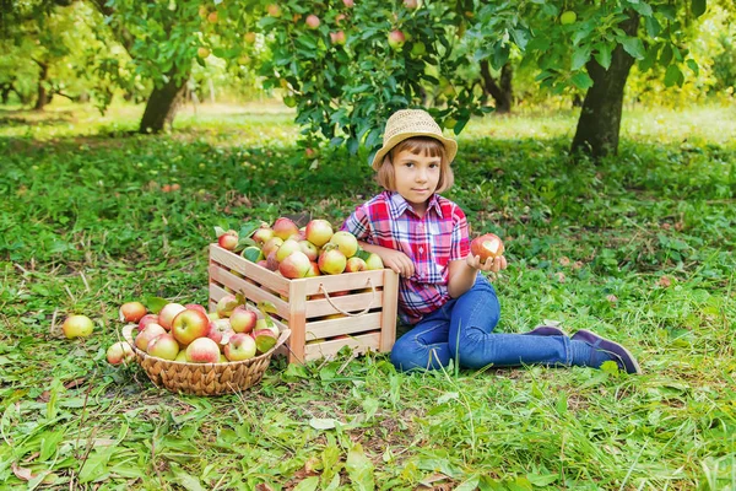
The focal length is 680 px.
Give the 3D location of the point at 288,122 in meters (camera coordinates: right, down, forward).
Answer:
(-1.45, -2.26, 12.55)

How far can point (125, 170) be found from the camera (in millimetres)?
6223

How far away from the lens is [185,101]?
20.8 m

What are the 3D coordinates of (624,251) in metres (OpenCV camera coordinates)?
(1.59, 0.03, 4.23)

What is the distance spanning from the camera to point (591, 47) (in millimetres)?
3490

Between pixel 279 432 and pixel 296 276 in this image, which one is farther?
pixel 296 276

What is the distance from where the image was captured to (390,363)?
2.78 metres

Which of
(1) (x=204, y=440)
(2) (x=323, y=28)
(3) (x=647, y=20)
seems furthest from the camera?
(2) (x=323, y=28)

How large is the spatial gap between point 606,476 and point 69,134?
905cm

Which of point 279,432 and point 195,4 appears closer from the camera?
point 279,432

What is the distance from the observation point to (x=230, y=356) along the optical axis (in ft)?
8.15

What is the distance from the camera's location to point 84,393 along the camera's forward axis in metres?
2.52

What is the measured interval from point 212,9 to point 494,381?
13.2 feet

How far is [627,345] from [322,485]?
5.39 ft

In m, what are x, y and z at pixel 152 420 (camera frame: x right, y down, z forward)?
(-0.72, 0.58, 2.29)

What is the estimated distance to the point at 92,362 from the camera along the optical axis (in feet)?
9.12

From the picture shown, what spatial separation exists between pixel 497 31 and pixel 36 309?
8.71ft

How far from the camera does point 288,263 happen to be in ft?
8.86

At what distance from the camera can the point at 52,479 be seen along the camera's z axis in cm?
194

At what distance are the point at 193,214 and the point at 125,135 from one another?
5.13 meters

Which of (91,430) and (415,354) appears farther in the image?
(415,354)

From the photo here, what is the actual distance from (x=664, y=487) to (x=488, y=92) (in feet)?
54.6

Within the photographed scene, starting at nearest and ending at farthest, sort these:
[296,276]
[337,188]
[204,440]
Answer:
[204,440] < [296,276] < [337,188]
